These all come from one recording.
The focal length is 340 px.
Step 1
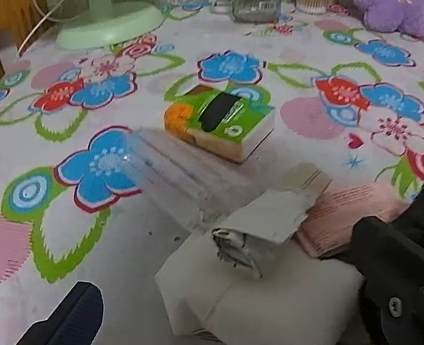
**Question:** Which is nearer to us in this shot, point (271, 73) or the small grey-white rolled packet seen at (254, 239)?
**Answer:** small grey-white rolled packet seen at (254, 239)

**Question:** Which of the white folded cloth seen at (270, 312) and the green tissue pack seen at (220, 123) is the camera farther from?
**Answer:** green tissue pack

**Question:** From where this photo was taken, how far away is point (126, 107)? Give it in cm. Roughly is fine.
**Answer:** 31

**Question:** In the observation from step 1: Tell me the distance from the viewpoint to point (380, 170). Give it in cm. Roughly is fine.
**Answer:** 23

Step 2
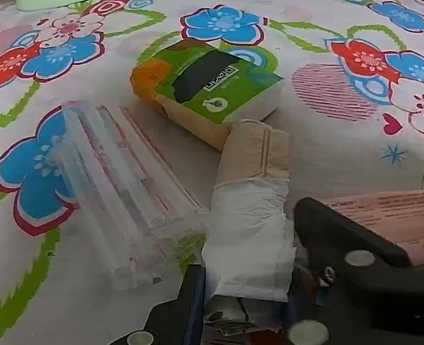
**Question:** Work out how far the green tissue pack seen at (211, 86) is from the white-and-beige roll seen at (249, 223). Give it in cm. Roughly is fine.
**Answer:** 8

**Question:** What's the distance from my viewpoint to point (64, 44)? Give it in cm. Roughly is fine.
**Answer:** 26

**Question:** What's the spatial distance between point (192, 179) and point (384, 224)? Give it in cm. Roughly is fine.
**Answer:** 9

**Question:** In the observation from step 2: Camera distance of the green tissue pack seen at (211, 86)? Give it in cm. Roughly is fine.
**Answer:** 17

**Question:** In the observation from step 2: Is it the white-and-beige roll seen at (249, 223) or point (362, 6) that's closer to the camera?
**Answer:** white-and-beige roll seen at (249, 223)

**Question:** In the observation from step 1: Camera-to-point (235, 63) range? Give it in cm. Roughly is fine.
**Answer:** 37

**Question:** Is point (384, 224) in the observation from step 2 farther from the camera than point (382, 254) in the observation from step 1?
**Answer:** Yes

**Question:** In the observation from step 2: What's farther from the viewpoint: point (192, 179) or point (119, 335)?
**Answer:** point (192, 179)

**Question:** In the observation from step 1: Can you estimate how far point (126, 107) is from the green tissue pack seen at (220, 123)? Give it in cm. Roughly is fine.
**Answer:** 11

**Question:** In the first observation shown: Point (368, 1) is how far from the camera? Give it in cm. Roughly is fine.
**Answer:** 45

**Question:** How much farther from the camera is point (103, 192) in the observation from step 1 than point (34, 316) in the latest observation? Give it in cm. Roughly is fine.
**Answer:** 11

